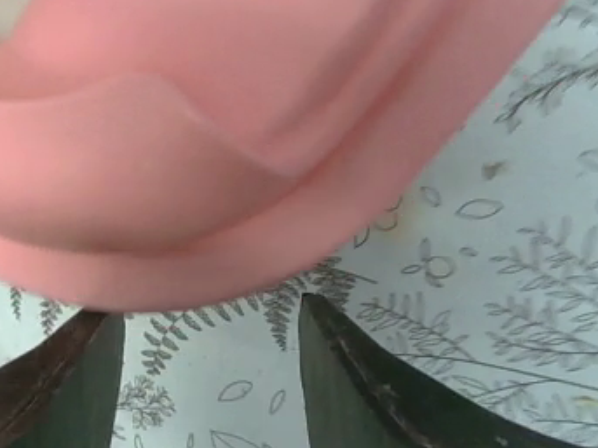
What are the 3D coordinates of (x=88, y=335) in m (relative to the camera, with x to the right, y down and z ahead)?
(-0.036, 0.019, 0.112)

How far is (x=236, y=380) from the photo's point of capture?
0.212 meters

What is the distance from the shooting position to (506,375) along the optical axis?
19.5 cm

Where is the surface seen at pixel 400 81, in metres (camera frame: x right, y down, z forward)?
(0.015, -0.021, 0.103)

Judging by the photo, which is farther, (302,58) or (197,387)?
(197,387)

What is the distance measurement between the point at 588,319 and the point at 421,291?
4.3 centimetres

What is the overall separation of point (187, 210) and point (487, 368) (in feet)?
0.401

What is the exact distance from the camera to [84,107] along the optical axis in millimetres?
96

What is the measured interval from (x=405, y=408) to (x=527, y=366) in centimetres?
11.7

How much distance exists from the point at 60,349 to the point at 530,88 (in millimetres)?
134

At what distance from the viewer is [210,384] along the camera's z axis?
0.702 feet

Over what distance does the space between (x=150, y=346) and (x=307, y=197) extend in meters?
0.126

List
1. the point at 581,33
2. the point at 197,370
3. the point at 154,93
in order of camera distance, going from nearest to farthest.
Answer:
the point at 154,93
the point at 581,33
the point at 197,370

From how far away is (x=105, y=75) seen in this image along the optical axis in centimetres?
10.8

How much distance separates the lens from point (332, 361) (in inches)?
4.29

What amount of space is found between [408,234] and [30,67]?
0.115m

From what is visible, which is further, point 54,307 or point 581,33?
point 54,307

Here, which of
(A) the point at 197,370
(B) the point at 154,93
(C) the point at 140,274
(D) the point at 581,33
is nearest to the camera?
(B) the point at 154,93

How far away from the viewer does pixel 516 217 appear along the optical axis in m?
0.187

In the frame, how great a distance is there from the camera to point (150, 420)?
220mm

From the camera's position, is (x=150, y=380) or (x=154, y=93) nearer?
(x=154, y=93)

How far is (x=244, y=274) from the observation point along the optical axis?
11.4 cm

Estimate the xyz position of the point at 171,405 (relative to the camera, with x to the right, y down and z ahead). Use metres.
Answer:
(-0.041, 0.059, 0.218)
